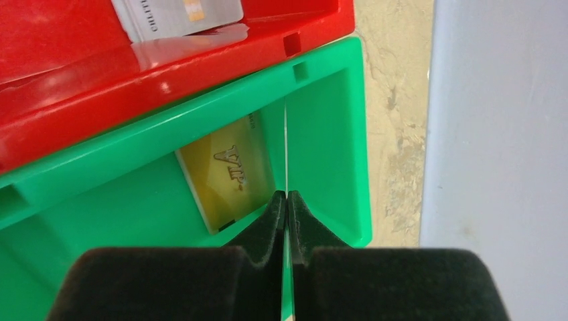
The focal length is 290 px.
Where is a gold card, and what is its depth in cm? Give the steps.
Location: (224, 160)
Edge pixels: (193, 193), (267, 156)
Span in the image = sqrt((267 - 193)**2 + (193 - 156)**2) = 83 px
Actual span ~ 5.4 cm
Distance from the camera = focal length * actual span / span in the image = 290 * 5.4 / 83 = 18.9 cm
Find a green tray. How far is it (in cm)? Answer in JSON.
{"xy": [101, 195], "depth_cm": 14.5}
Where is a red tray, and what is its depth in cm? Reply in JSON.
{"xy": [55, 29], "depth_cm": 11.6}
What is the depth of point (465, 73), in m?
0.314
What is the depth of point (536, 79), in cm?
26.6
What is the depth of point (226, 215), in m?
0.194
